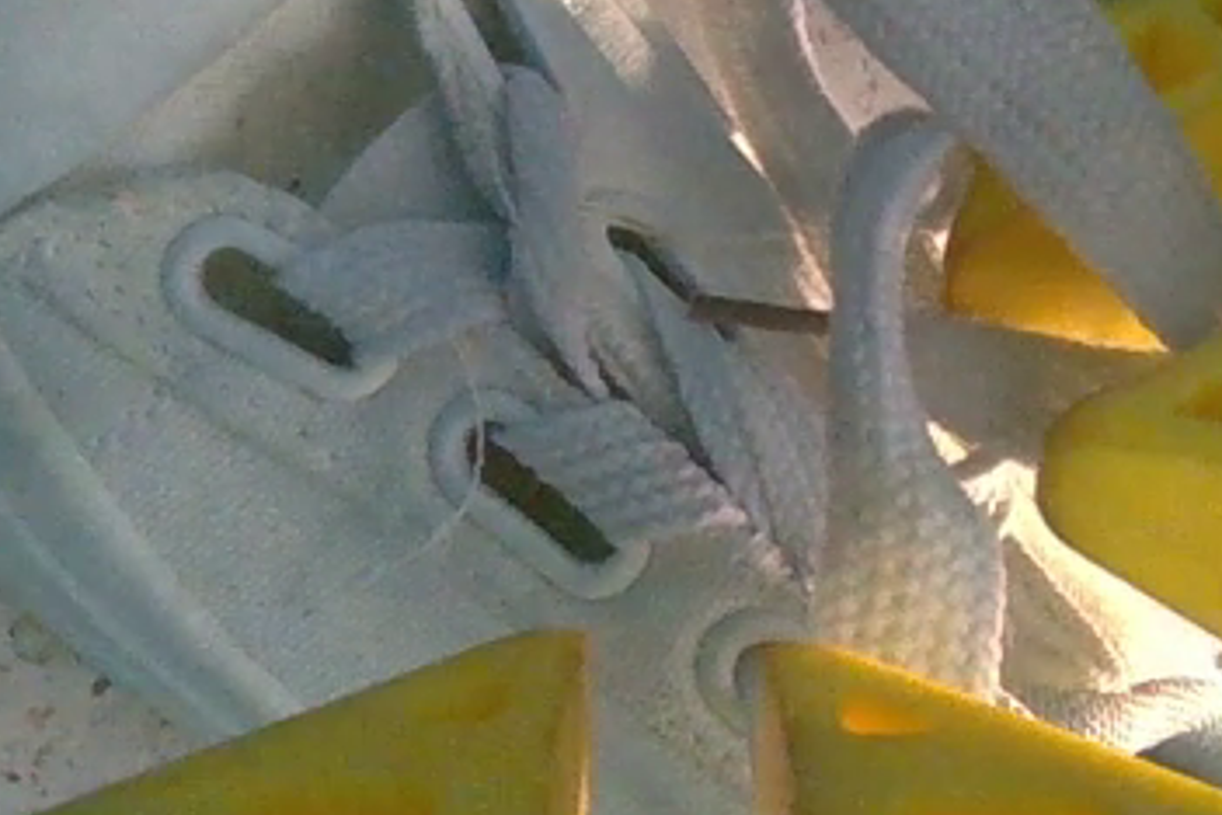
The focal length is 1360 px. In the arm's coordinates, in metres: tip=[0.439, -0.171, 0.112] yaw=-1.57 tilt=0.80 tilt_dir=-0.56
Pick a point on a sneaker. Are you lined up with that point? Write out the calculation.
Sneaker: at (273, 238)
Going straight down, the gripper lands at: (454, 640)
Offset right in the picture ≈ -0.019 m
Offset up in the picture ≈ 0.038 m
Picture right, in the arm's axes = (cos(yaw), sin(yaw)) = (cos(-1.57), sin(-1.57)) = (0.001, -1.000)
Picture up, in the arm's axes = (-sin(yaw), cos(yaw)) = (1.000, 0.001)
Move = offset right · picture right + offset up · picture up = -0.019 · (0.001, -1.000) + 0.038 · (1.000, 0.001) = (0.038, 0.019) m
Target = tip + move = (0.439, -0.171) + (0.038, 0.019) = (0.477, -0.152) m
Length of the move = √(0.038² + 0.019²) = 0.042 m
Lined up (within 0.02 m)? 0.042 ≥ 0.02, so no
